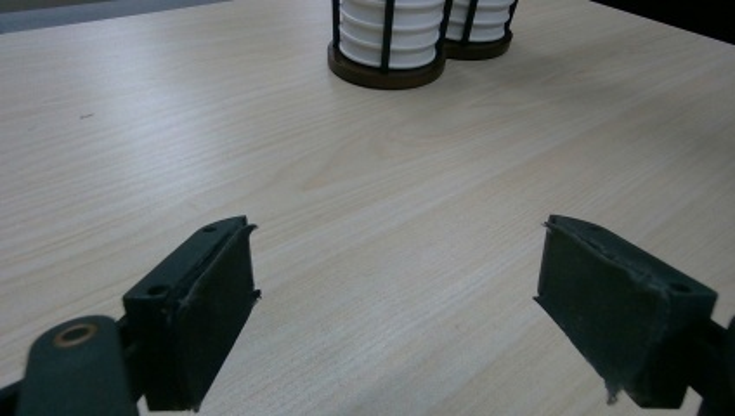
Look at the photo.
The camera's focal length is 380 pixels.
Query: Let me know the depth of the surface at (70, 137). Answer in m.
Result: Around 0.242 m.
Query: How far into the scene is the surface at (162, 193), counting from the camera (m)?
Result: Around 0.210 m.
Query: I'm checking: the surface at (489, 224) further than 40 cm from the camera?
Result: Nope.
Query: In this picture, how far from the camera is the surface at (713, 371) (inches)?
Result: Around 2.4 in.
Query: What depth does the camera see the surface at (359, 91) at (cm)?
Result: Around 30.3 cm.
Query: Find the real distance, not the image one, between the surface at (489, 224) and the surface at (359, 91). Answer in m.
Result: Around 0.159 m.
